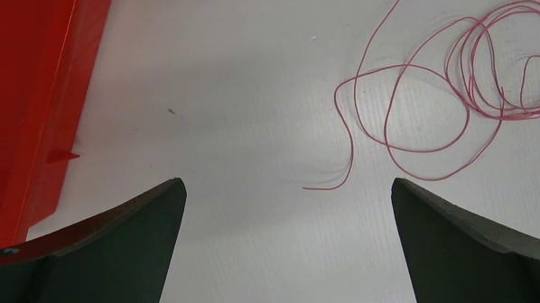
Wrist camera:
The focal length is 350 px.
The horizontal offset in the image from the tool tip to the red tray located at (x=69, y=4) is 12.8 cm left.
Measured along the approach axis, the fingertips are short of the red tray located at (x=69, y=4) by 12.5 cm.
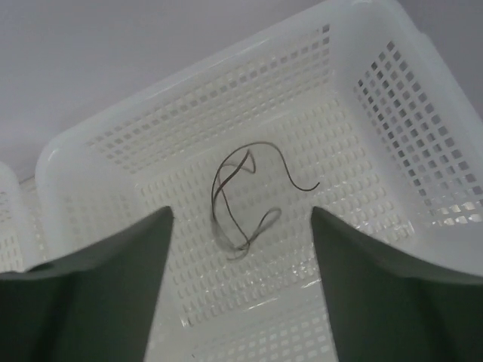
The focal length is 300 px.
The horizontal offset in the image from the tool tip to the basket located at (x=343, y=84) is 11.5 cm right.
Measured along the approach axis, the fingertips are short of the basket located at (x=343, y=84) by 21.7 cm.
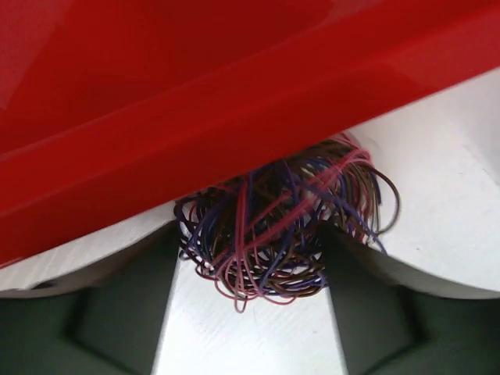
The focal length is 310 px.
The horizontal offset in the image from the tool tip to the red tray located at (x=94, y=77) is 6.2 cm left.
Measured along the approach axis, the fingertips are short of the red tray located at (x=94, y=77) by 3.3 cm.
